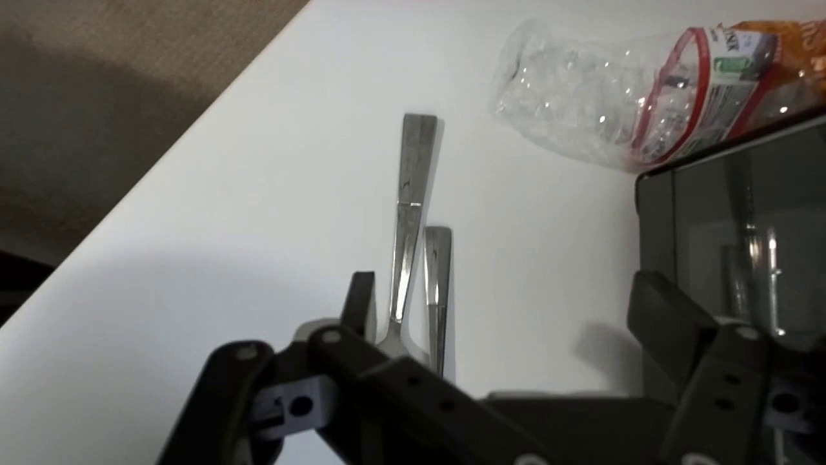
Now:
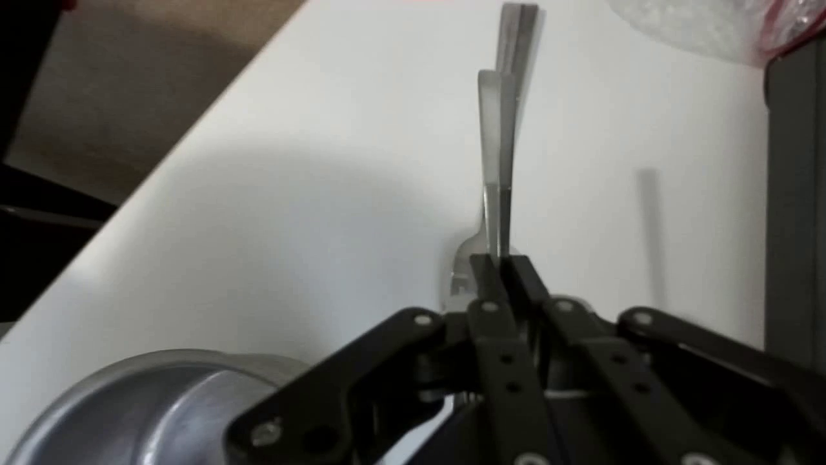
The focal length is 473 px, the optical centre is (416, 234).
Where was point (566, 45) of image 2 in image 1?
[465, 152]
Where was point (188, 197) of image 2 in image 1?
[83, 312]
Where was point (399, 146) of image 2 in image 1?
[308, 252]
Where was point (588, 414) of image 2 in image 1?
on the gripper
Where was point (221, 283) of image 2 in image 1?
[121, 402]
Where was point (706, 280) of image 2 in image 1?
[596, 369]
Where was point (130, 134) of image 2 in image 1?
[28, 173]
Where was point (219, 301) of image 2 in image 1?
[120, 422]
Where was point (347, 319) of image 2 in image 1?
hidden
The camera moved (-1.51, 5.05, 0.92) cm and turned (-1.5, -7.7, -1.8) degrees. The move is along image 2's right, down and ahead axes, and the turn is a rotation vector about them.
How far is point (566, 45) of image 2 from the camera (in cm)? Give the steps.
Match in image 1: (465, 152)
Lens distortion: small
With the camera's turn undone = (465, 152) rotated by (1.5, 7.7, 1.8) degrees = (534, 140)
Parallax in y = 140 - 45 = 95 px
Pixels from centre = 140 - 234 = -94 px
Depth = (focal length × move down - pixels from centre × move ahead) / parallax = (473 × 5.05 - (-94) × 0.92) / 95 = (2388.65 - (-86.48)) / 95 = 2475.13 / 95 = 26.1 cm
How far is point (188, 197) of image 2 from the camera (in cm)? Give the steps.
Match in image 1: (83, 312)
Lens distortion: small
With the camera's turn undone = (83, 312) rotated by (1.5, 7.7, 1.8) degrees = (169, 285)
Parallax in y = 285 - 197 = 88 px
Pixels from centre = 285 - 234 = 51 px
Depth = (focal length × move down - pixels from centre × move ahead) / parallax = (473 × 5.05 - 51 × 0.92) / 88 = (2388.65 - 46.92) / 88 = 2341.73 / 88 = 26.6 cm
